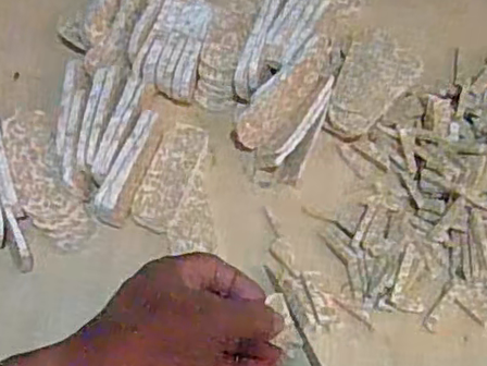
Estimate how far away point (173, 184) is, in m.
0.502
